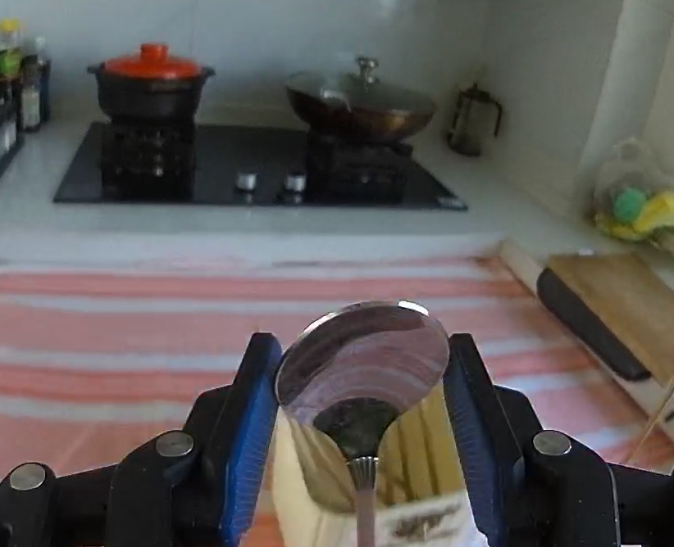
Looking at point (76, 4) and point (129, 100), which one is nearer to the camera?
point (129, 100)

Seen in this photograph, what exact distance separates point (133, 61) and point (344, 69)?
577 mm

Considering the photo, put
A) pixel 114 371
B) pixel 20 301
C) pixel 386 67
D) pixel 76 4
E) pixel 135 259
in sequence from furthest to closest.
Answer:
pixel 386 67 → pixel 76 4 → pixel 135 259 → pixel 20 301 → pixel 114 371

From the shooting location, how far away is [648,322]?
0.644 m

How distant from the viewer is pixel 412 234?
0.822m

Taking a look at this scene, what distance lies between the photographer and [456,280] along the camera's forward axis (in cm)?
82.0

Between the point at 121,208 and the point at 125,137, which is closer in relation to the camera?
the point at 121,208

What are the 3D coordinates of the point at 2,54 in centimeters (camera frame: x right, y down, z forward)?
(-70.4, -43.0, 80.9)

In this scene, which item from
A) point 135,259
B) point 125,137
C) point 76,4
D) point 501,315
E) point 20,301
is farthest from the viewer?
point 76,4

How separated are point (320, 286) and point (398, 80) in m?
0.754

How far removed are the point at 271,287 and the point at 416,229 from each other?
269mm

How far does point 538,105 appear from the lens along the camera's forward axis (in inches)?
42.06

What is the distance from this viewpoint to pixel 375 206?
2.928 ft

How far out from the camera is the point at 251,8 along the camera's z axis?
1.059 meters

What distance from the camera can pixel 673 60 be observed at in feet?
2.801

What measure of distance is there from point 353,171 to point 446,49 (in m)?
0.544

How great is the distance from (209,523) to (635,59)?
1124 millimetres

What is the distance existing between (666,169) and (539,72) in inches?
14.78

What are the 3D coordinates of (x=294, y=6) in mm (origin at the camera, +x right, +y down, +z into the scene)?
(-107, -633, 1083)

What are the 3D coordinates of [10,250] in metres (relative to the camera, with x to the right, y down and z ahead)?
(-0.478, -0.020, 0.629)

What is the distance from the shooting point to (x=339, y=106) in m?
0.858

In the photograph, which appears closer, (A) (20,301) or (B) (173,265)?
(A) (20,301)

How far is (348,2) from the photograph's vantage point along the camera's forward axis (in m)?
1.111
